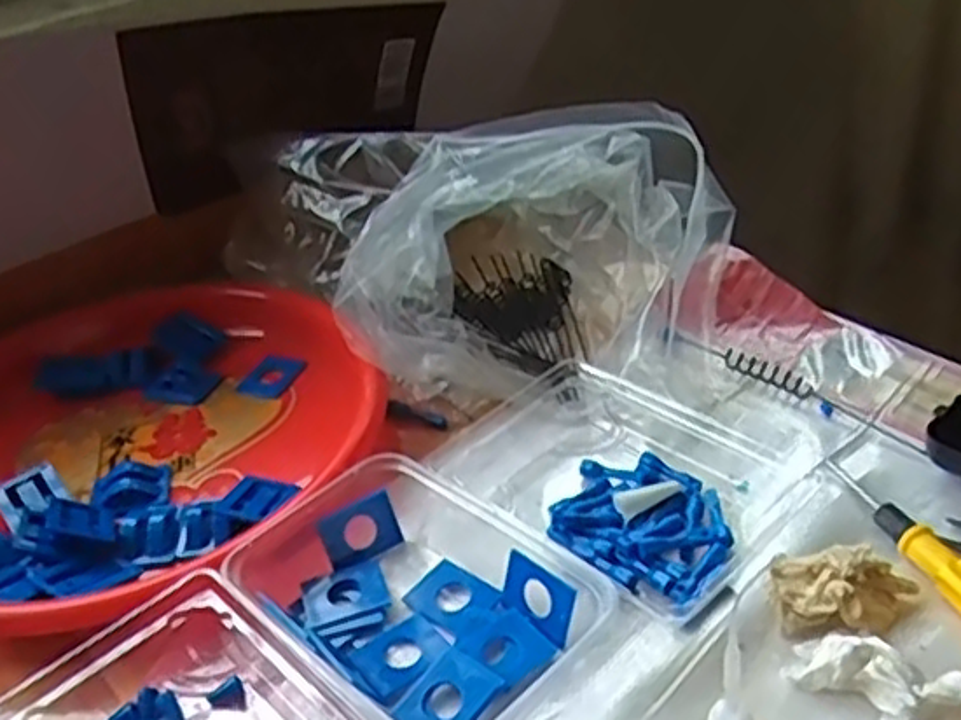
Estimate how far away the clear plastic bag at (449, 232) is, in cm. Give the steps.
Edges: (228, 268), (735, 209)
Actual span ~ 34.1 cm
Apparent span = sqrt((735 - 228)**2 + (268 - 209)**2) = 510 px
Focal length ~ 990 px
Depth = focal length * actual span / apparent span = 990 * 34.1 / 510 = 66.2 cm
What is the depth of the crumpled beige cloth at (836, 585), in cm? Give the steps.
Edges: (770, 595), (920, 589)
Actual span ~ 6.7 cm
Apparent span = sqrt((920 - 770)**2 + (595 - 589)**2) = 150 px
Depth = focal length * actual span / apparent span = 990 * 6.7 / 150 = 44.2 cm
